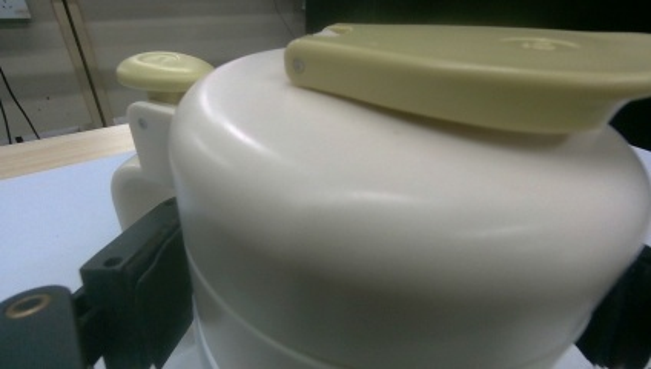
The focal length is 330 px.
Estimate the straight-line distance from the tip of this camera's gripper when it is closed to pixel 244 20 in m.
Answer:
1.430

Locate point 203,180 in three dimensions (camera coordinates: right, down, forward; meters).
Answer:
(-0.018, 0.000, 0.050)

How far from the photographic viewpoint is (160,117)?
8.6 centimetres

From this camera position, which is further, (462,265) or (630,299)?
(630,299)

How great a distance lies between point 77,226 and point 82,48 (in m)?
1.193

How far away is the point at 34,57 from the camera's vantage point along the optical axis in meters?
1.004

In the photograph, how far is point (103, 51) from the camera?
1.112 metres

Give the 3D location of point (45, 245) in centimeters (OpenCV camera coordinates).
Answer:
(-14.4, 3.2, 17.0)

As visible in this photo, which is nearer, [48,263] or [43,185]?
[48,263]

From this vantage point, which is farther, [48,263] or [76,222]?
[76,222]

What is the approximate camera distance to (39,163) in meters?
0.265

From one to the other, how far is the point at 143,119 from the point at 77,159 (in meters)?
0.247

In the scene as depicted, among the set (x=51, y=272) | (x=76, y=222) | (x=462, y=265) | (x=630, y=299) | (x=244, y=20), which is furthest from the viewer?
(x=244, y=20)

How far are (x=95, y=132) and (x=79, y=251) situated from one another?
18.9 centimetres

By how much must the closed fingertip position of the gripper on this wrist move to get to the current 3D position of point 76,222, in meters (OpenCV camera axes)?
(-0.150, 0.015, 0.073)

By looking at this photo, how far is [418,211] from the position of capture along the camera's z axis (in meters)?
0.042

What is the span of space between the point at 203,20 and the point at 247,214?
4.659 feet

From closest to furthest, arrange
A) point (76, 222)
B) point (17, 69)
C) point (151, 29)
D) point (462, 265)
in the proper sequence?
1. point (462, 265)
2. point (76, 222)
3. point (17, 69)
4. point (151, 29)

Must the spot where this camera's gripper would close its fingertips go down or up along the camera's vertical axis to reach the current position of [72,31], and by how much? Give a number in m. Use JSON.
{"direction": "up", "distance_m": 0.486}

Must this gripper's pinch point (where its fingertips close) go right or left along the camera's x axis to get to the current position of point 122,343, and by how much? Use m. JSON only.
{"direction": "left", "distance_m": 0.048}

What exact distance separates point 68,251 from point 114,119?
128.1cm

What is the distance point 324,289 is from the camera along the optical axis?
44 mm

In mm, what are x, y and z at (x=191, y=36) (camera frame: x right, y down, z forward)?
(-501, -557, 1247)

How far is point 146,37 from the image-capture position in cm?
116.6

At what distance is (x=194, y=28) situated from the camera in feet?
4.060

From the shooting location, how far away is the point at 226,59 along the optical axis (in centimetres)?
136.5

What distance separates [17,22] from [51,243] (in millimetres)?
1172
